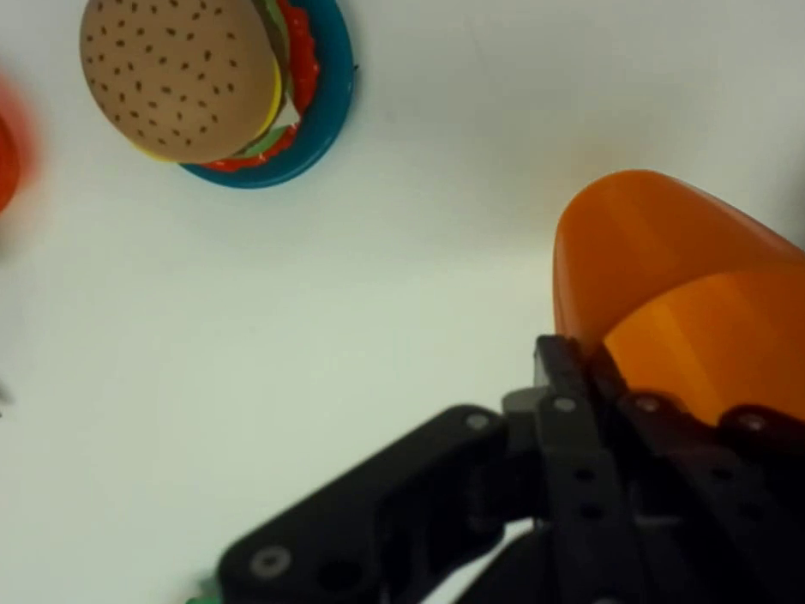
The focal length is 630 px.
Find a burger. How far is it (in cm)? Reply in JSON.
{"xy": [197, 51], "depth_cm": 19.7}
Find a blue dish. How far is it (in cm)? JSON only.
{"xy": [327, 111], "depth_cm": 25.3}
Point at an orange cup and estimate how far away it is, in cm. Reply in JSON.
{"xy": [727, 323], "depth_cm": 19.2}
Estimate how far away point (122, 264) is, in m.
0.294
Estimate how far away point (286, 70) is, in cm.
22.5
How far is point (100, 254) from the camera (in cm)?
29.3
